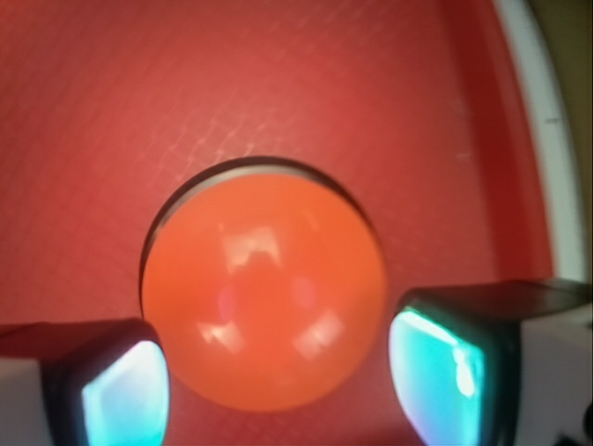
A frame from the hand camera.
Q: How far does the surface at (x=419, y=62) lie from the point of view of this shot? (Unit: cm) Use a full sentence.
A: From the viewpoint of this photo, the surface at (x=419, y=62) is 12.3 centimeters away.
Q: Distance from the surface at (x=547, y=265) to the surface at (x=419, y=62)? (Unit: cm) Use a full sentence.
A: Measured point to point, the surface at (x=419, y=62) and the surface at (x=547, y=265) are 9.7 centimeters apart.
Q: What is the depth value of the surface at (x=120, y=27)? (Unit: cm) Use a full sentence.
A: The surface at (x=120, y=27) lies at roughly 11.3 centimeters from the camera.
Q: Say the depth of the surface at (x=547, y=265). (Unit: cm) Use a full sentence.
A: Seen from the camera, the surface at (x=547, y=265) lies at a depth of 11.3 centimeters.
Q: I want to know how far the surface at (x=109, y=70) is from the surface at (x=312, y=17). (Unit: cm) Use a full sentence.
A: Between the surface at (x=109, y=70) and the surface at (x=312, y=17), the distance is 8.3 centimeters.
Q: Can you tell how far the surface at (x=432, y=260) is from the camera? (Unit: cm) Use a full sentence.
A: The distance between the lens and the surface at (x=432, y=260) is 12.7 centimeters.
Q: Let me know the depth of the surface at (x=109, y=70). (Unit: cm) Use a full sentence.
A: The camera sees the surface at (x=109, y=70) at a depth of 11.3 centimeters.
